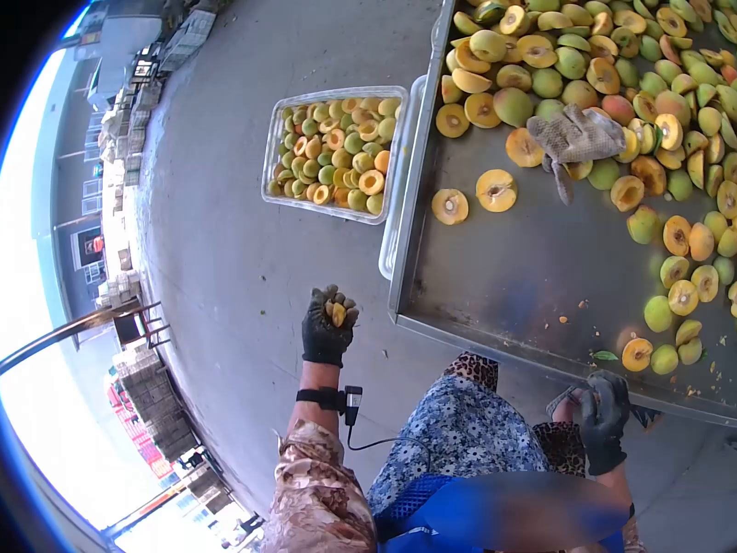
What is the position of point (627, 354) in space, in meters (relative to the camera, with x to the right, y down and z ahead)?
(0.424, 0.131, 0.308)

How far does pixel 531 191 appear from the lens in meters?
0.390

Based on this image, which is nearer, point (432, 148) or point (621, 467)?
point (621, 467)

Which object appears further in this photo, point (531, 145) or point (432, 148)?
point (432, 148)

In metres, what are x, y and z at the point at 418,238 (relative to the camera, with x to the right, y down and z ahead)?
(0.090, -0.070, 0.507)

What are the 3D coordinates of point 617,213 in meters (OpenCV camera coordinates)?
(0.386, -0.108, 0.309)

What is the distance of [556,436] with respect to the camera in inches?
22.99

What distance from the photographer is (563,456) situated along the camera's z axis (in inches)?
19.71

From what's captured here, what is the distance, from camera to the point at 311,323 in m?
0.470

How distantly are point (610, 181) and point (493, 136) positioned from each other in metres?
0.213

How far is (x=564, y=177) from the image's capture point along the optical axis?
314 millimetres

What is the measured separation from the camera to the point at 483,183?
39.3cm

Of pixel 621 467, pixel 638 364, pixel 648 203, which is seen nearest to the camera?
pixel 621 467

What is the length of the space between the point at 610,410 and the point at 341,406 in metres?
0.410

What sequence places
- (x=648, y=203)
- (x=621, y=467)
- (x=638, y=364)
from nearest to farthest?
(x=621, y=467), (x=648, y=203), (x=638, y=364)

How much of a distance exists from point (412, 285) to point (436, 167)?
0.228 metres

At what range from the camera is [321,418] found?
1.233 ft

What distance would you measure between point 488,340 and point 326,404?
0.294m

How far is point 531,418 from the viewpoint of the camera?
2.641 ft

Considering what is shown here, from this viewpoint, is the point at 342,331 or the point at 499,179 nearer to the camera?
the point at 499,179

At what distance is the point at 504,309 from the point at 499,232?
13.4 centimetres

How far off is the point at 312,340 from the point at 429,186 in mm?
333

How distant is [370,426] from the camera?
124.5cm
